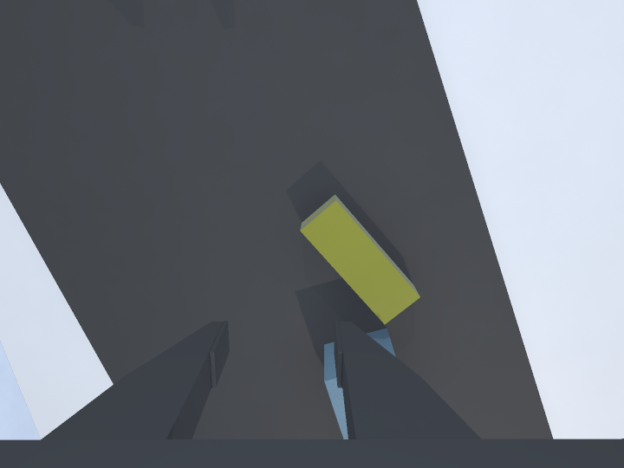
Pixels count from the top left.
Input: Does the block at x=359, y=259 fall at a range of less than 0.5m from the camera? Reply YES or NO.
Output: YES
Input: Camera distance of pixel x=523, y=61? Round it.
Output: 0.23m
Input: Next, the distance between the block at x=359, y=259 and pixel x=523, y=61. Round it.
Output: 0.13m
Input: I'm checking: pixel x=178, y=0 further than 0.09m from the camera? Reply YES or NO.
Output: YES
